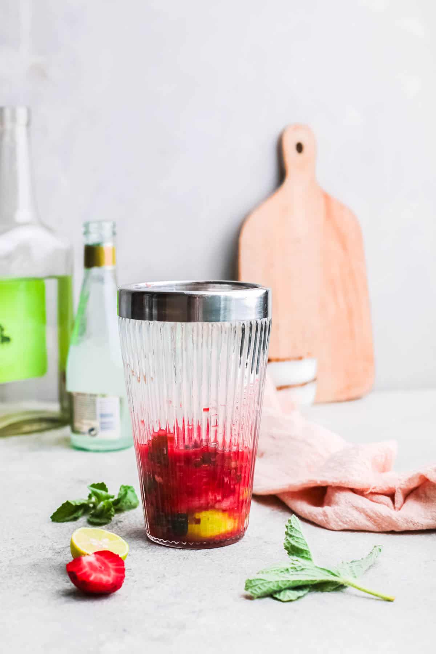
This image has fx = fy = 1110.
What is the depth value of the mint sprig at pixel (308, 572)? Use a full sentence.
The mint sprig at pixel (308, 572) lies at roughly 25.6 inches from the camera.
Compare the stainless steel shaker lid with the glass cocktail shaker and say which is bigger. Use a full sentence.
When the stainless steel shaker lid is compared to the glass cocktail shaker, the one with the greater longest dimension is the glass cocktail shaker.
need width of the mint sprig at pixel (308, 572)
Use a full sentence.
The mint sprig at pixel (308, 572) is roughly 1.8 inches across.
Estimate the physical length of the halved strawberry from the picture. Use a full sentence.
Tip to tip, the halved strawberry measures about 1.3 inches.
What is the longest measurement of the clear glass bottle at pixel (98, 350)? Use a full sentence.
The real-world length of the clear glass bottle at pixel (98, 350) comes to approximately 7.8 inches.
